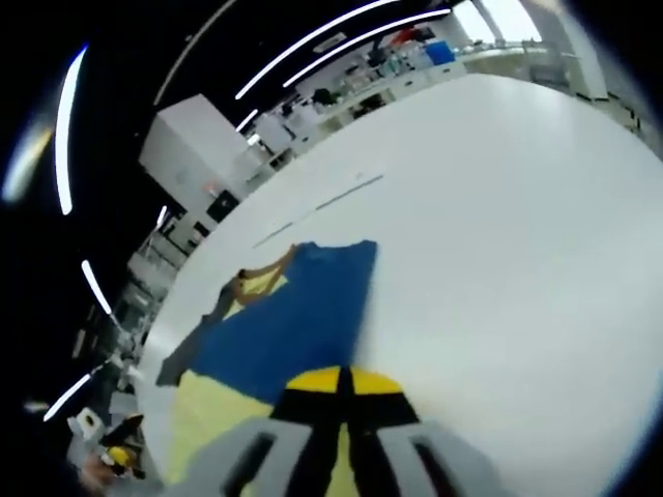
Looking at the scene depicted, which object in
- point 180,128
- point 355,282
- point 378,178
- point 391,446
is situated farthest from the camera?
point 180,128

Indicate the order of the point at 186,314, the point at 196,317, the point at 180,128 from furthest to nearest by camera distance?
the point at 180,128 > the point at 186,314 > the point at 196,317

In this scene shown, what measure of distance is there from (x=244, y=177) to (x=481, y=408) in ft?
9.560

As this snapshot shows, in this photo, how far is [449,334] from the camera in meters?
0.113

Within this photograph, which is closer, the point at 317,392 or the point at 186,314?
the point at 317,392

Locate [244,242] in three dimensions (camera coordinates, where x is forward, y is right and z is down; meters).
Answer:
(0.487, -0.233, -0.054)

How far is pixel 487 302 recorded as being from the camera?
110 mm

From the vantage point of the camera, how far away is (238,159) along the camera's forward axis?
2.354 meters

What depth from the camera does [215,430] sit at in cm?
15.0

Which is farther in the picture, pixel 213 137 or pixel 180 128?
pixel 213 137

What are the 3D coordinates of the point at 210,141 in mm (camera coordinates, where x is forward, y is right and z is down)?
(2054, -1654, -1565)

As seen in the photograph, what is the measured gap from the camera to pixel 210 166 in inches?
80.68

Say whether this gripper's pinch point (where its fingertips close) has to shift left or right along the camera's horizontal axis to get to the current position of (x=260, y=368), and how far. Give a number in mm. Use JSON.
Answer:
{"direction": "left", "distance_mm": 85}

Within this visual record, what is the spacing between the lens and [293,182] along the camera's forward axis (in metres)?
0.570

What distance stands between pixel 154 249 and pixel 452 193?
603.7 cm

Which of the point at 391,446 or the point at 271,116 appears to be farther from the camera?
the point at 271,116

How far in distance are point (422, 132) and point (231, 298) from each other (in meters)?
0.431

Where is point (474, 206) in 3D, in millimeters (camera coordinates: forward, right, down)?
(157, 114, -50)

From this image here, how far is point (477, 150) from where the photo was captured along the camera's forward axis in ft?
0.654

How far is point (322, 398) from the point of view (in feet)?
0.254

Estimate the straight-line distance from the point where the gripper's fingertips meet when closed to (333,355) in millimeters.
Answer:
22

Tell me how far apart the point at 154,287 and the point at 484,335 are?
579.8 cm

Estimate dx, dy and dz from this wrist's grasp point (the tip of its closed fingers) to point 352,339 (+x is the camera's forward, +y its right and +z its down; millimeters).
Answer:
(15, -4, -5)

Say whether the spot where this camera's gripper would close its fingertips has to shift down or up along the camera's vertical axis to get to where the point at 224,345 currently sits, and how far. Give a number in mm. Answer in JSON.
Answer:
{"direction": "down", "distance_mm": 47}

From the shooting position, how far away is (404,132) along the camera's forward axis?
36.1 centimetres

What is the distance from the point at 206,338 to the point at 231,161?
272.5 cm

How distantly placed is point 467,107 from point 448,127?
0.383ft
